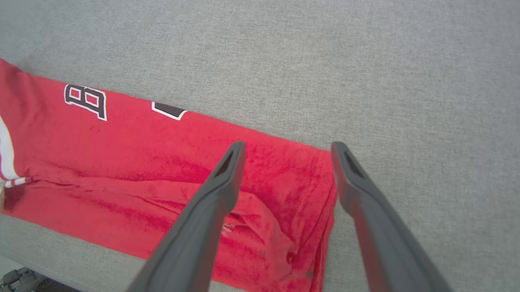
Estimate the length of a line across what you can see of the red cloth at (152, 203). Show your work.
True size ≈ 13.2 cm
Edge pixels: (137, 256), (179, 110)
Apparent size = √((179 − 137)² + (256 − 110)²) = 152 px
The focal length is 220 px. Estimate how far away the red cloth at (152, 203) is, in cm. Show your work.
Distance = focal length × true size / apparent size = 220 × 13.2 / 152 = 19.1 cm
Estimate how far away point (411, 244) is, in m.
0.06
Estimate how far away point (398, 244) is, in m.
0.06
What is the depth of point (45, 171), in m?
0.20
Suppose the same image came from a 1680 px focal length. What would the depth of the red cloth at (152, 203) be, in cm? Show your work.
Distance = focal length × true size / apparent size = 1680 × 13.2 / 152 = 145.9 cm
